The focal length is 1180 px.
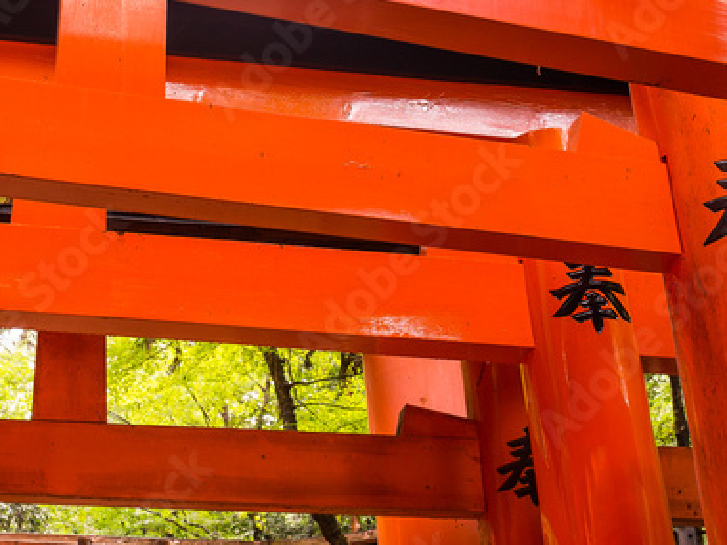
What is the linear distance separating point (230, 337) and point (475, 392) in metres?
1.74

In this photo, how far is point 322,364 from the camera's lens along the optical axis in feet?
47.4

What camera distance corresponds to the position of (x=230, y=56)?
18.6 feet

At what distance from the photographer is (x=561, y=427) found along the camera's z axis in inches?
175

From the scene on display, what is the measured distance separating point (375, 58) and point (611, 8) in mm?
2593

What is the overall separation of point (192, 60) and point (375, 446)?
2.03 m

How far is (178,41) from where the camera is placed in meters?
5.54

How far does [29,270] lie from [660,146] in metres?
2.33

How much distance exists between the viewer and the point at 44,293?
14.2 feet

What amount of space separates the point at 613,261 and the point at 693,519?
2.46 meters

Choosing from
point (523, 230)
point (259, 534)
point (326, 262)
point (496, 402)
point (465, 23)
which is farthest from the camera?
point (259, 534)

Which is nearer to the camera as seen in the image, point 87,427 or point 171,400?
point 87,427

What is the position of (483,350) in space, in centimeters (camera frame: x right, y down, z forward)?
(47, 32, 484)

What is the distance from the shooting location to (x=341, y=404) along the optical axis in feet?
42.8

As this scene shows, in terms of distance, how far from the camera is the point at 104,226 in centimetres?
480

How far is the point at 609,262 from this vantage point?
157 inches

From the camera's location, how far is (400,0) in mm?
3076

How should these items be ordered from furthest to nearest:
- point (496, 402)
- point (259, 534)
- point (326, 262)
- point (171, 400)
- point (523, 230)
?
point (259, 534) → point (171, 400) → point (496, 402) → point (326, 262) → point (523, 230)

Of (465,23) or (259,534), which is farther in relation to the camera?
(259,534)

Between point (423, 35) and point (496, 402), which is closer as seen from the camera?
point (423, 35)

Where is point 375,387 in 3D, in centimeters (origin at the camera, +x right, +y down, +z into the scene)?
(7, 73, 755)

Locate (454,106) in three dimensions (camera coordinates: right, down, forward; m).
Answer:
(0.43, -0.82, 6.01)

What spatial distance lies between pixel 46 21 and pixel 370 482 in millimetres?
2604
